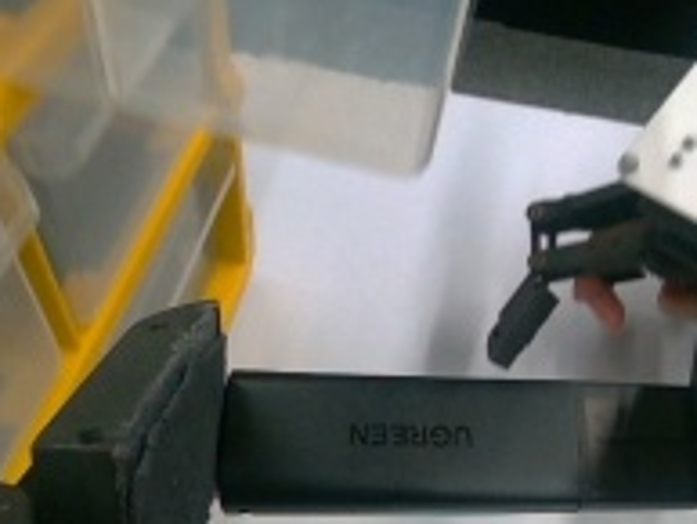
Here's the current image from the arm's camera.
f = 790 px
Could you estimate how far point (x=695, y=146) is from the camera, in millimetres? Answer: 258 millimetres
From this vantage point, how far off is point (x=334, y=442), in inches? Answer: 3.4 inches
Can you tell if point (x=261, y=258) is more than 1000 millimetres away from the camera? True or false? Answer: false
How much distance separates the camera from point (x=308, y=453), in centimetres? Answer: 8.6 centimetres
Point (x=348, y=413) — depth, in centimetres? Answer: 8.8 centimetres
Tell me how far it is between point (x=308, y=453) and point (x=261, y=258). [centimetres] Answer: 34.7 centimetres
